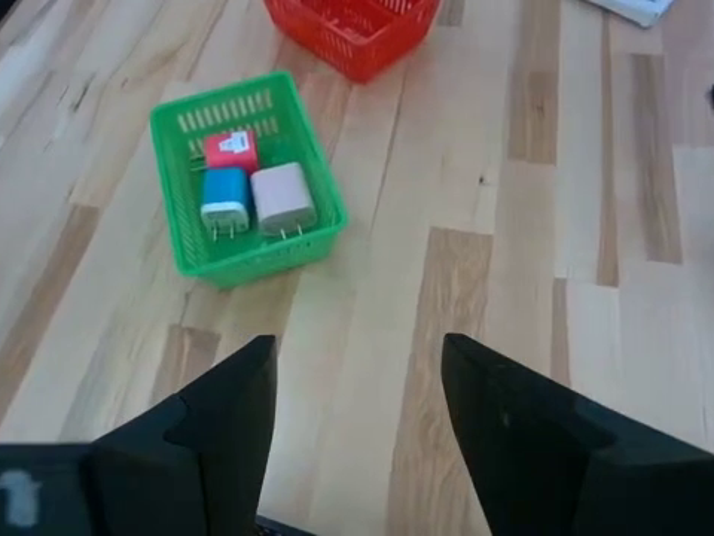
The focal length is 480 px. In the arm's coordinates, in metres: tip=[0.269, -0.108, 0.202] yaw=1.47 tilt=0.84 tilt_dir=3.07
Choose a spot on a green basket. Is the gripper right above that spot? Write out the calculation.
Green basket: at (176, 125)
Spot straight below the gripper: (351, 468)
Error right in the image ~ -0.132 m
Error up in the image ~ 0.251 m
Image right, in the arm's axes = (cos(yaw), sin(yaw)) = (cos(1.47), sin(1.47)) = (0.101, 0.995)
Image up, in the arm's axes = (-sin(yaw), cos(yaw)) = (-0.995, 0.101)
Move = error right * image right + error up * image up = -0.132 * (0.101, 0.995) + 0.251 * (-0.995, 0.101) = (-0.263, -0.106) m
New position = tip + move = (0.269, -0.108) + (-0.263, -0.106) = (0.006, -0.214) m
Length of the move = sqrt((-0.263)**2 + (-0.106)**2) = 0.284 m
Lined up (within 0.02 m)? 0.284 >= 0.02, so no
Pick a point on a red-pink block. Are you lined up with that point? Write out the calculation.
Red-pink block: at (231, 149)
Spot straight below the gripper: (351, 468)
Error right in the image ~ -0.086 m
Error up in the image ~ 0.228 m
Image right, in the arm's axes = (cos(yaw), sin(yaw)) = (cos(1.47), sin(1.47)) = (0.101, 0.995)
Image up, in the arm's axes = (-sin(yaw), cos(yaw)) = (-0.995, 0.101)
Move = error right * image right + error up * image up = -0.086 * (0.101, 0.995) + 0.228 * (-0.995, 0.101) = (-0.236, -0.063) m
New position = tip + move = (0.269, -0.108) + (-0.236, -0.063) = (0.033, -0.171) m
Length of the move = sqrt((-0.236)**2 + (-0.063)**2) = 0.244 m
Lined up (within 0.02 m)? 0.244 >= 0.02, so no
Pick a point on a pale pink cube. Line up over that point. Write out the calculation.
Pale pink cube: at (283, 197)
Spot straight below the gripper: (351, 468)
Error right in the image ~ -0.045 m
Error up in the image ~ 0.182 m
Image right, in the arm's axes = (cos(yaw), sin(yaw)) = (cos(1.47), sin(1.47)) = (0.101, 0.995)
Image up, in the arm's axes = (-sin(yaw), cos(yaw)) = (-0.995, 0.101)
Move = error right * image right + error up * image up = -0.045 * (0.101, 0.995) + 0.182 * (-0.995, 0.101) = (-0.186, -0.026) m
New position = tip + move = (0.269, -0.108) + (-0.186, -0.026) = (0.083, -0.134) m
Length of the move = sqrt((-0.186)**2 + (-0.026)**2) = 0.188 m
Lined up already (within 0.02 m)? 0.188 >= 0.02, so no
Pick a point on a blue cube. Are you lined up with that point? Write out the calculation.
Blue cube: at (225, 197)
Spot straight below the gripper: (351, 468)
Error right in the image ~ -0.087 m
Error up in the image ~ 0.183 m
Image right, in the arm's axes = (cos(yaw), sin(yaw)) = (cos(1.47), sin(1.47)) = (0.101, 0.995)
Image up, in the arm's axes = (-sin(yaw), cos(yaw)) = (-0.995, 0.101)
Move = error right * image right + error up * image up = -0.087 * (0.101, 0.995) + 0.183 * (-0.995, 0.101) = (-0.191, -0.068) m
New position = tip + move = (0.269, -0.108) + (-0.191, -0.068) = (0.078, -0.176) m
Length of the move = sqrt((-0.191)**2 + (-0.068)**2) = 0.203 m
Lined up (within 0.02 m)? 0.203 >= 0.02, so no
